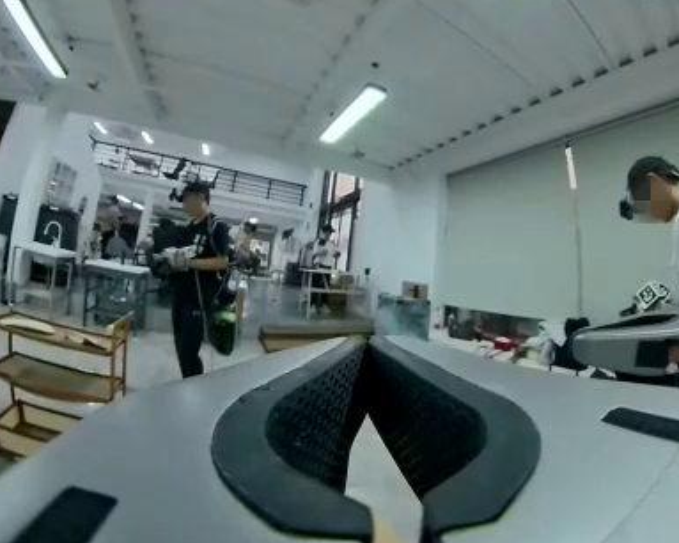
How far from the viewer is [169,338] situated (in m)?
3.099

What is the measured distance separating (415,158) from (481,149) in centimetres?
119.1

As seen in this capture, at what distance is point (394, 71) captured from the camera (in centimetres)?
186.4

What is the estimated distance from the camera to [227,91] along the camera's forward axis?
2362mm

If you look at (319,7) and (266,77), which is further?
(266,77)

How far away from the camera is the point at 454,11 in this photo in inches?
44.43

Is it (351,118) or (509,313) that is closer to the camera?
(351,118)

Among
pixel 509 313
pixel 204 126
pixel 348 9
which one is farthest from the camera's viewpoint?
pixel 204 126

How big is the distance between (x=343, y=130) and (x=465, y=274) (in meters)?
2.259

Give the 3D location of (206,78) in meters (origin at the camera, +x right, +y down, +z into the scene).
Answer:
(-1.417, -1.876, 2.137)

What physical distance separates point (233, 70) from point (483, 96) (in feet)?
8.085

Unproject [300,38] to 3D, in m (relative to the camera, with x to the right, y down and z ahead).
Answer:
(-0.343, -1.776, 1.573)

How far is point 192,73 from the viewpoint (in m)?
2.051

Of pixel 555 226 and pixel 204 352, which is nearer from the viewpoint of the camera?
pixel 555 226

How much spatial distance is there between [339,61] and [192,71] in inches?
60.50

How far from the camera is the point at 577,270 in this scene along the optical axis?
2.004 meters

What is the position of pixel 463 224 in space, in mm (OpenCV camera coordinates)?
(1594, -560, 3200)

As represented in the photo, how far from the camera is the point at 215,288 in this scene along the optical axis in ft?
5.919

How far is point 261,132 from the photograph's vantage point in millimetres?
3261

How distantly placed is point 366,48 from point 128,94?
2.937 meters

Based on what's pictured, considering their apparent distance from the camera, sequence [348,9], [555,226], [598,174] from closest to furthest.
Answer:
[348,9], [598,174], [555,226]

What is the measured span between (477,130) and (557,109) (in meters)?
0.992

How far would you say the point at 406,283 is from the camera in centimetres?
391.7
